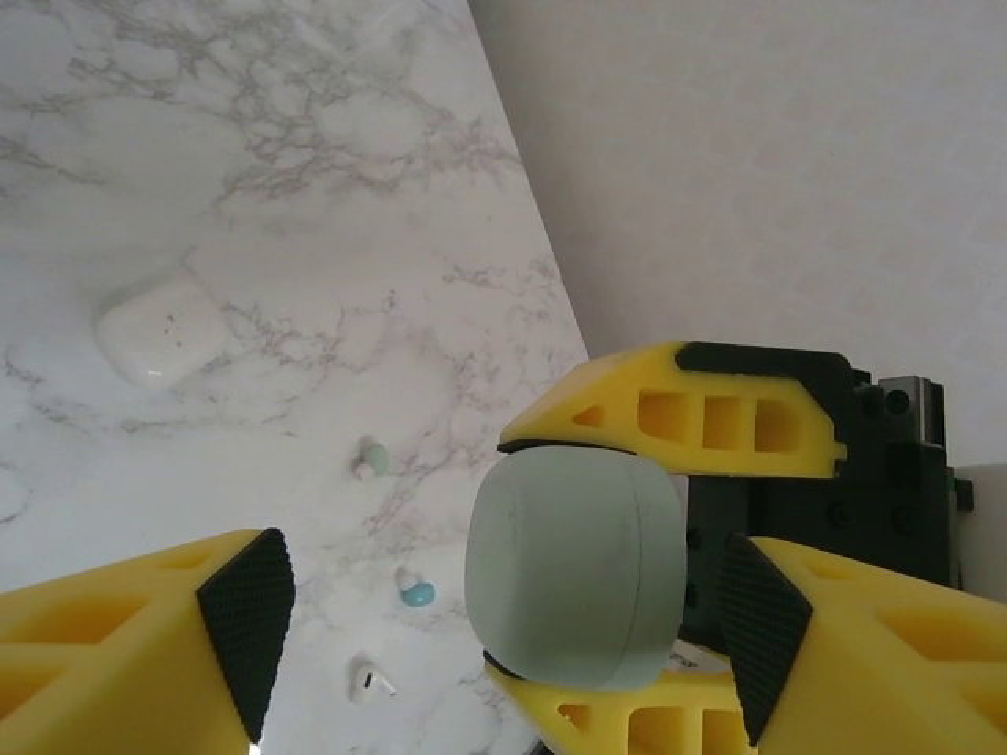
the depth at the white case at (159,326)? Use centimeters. 30.3
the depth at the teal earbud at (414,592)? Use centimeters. 40.2
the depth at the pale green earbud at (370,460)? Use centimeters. 40.3
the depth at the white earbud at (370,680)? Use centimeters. 36.3
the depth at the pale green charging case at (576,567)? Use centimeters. 10.6
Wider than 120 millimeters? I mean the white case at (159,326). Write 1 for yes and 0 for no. 0
